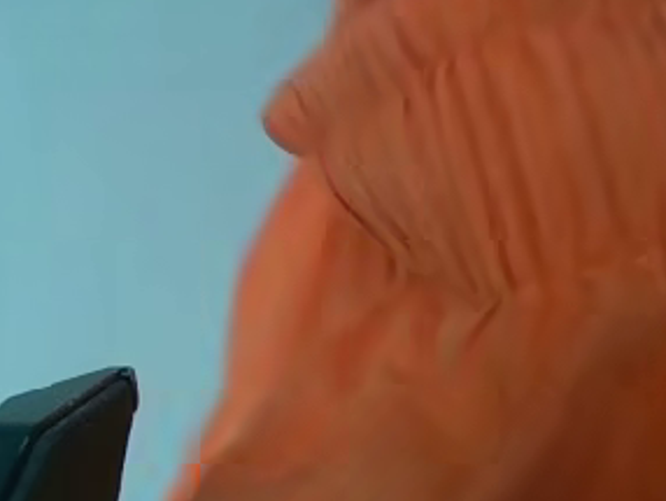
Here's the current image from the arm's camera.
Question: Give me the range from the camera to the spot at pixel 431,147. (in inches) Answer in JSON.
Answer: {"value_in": 4}

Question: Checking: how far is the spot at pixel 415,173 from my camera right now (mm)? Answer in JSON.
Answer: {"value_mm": 97}

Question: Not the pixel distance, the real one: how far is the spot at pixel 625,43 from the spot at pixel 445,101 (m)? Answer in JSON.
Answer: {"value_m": 0.02}

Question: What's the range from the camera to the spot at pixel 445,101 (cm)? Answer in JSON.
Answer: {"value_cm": 10}

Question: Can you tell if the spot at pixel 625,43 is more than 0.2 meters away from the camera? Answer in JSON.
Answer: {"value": false}

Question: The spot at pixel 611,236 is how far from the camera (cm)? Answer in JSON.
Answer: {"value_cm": 9}

